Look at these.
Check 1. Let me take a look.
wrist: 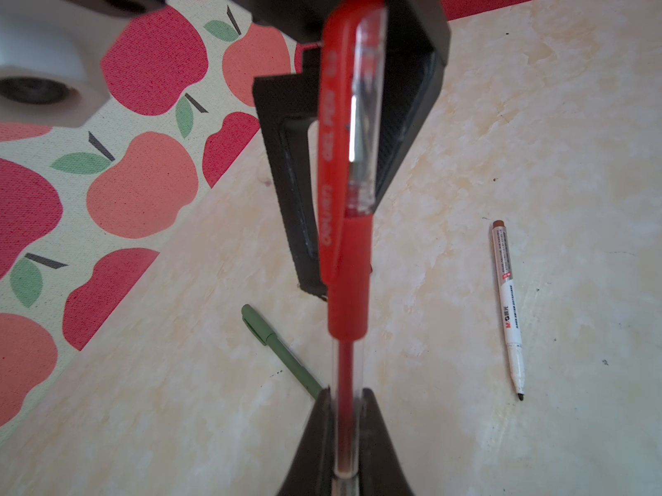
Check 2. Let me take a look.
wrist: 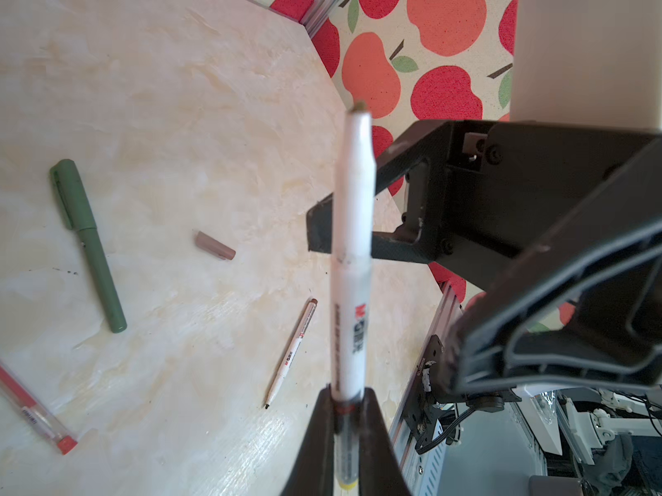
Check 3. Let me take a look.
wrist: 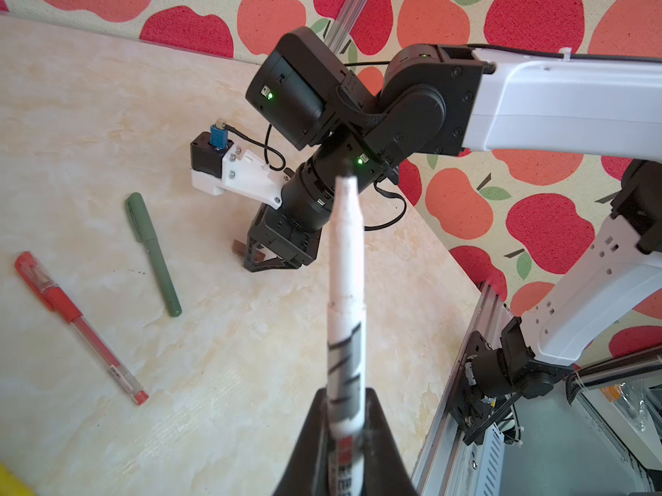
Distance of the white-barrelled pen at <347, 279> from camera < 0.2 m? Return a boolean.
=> True
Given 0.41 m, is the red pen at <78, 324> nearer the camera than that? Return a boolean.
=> True
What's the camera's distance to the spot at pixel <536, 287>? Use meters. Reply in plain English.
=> It's 0.655 m away.
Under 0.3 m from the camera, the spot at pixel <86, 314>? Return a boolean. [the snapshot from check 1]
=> False
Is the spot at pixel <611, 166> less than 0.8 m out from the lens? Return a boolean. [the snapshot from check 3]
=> True
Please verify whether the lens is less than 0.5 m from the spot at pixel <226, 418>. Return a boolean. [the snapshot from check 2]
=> True
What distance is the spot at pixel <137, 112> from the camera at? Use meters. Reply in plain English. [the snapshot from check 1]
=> The depth is 0.487 m.
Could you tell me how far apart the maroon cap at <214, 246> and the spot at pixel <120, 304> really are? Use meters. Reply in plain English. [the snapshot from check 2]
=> My estimate is 0.092 m.
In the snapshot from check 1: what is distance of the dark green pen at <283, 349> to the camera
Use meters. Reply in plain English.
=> About 0.271 m.
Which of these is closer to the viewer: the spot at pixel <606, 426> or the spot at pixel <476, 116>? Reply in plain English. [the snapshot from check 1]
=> The spot at pixel <606, 426> is closer.
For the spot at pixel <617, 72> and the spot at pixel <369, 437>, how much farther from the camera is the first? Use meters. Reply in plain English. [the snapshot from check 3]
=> Just about 0.083 m.
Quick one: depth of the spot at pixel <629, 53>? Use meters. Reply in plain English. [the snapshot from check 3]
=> I'd say 0.454 m.
